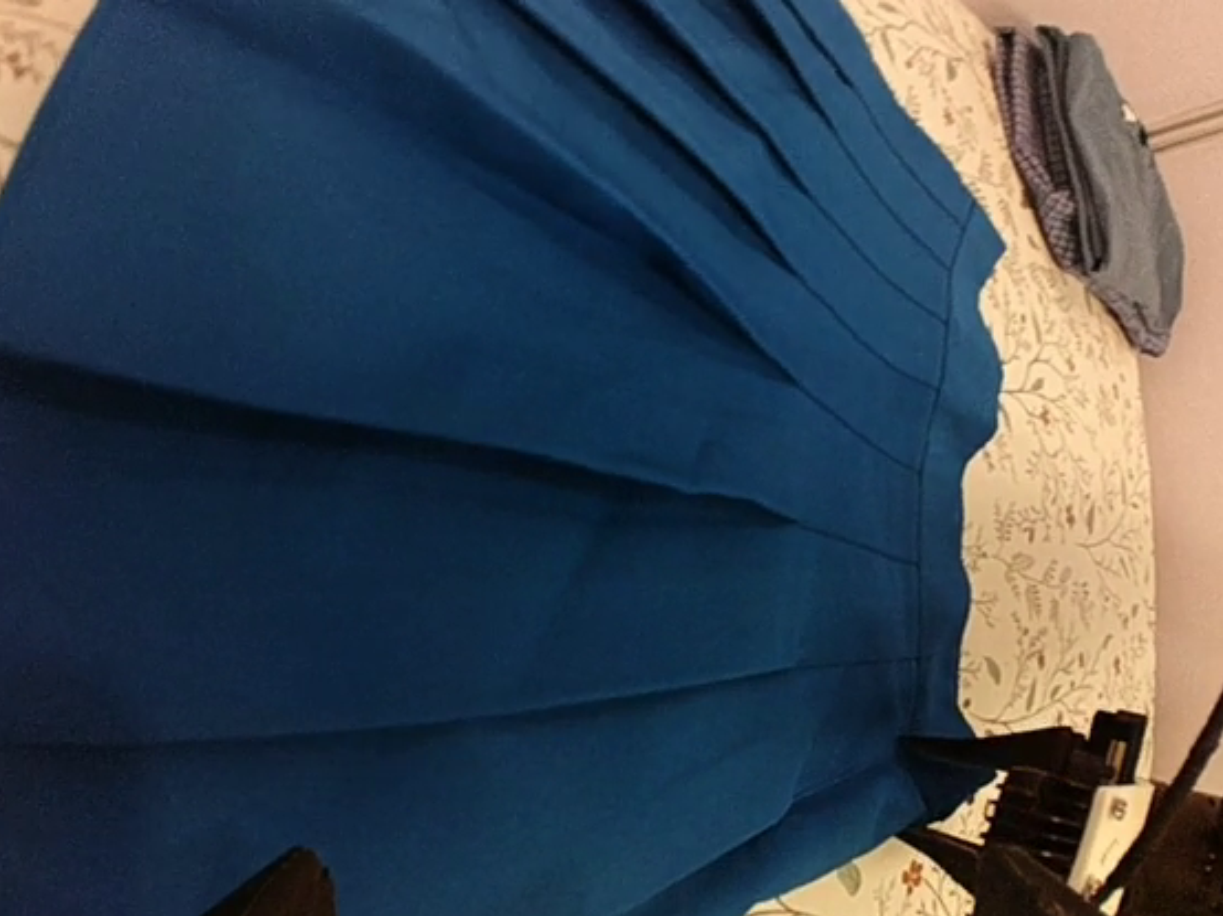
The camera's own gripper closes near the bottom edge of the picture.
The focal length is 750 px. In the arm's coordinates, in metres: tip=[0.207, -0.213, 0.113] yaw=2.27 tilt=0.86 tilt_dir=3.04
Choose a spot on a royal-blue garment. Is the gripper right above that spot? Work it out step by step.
Royal-blue garment: pixel (484, 391)
Where the gripper would land: (403, 775)
Offset right in the image: about 0.022 m
Offset up in the image: about 0.096 m
Image right, in the arm's axes = (cos(yaw), sin(yaw)) = (cos(2.27), sin(2.27)) = (-0.644, 0.765)
Image up, in the arm's axes = (-sin(yaw), cos(yaw)) = (-0.765, -0.644)
Move = offset right * image right + offset up * image up = 0.022 * (-0.644, 0.765) + 0.096 * (-0.765, -0.644) = (-0.088, -0.045) m
New position = tip + move = (0.207, -0.213) + (-0.088, -0.045) = (0.119, -0.258) m
Distance to move = sqrt((-0.088)^2 + (-0.045)^2) = 0.099 m
Lined up (within 0.02 m)? 0.099 >= 0.02, so no
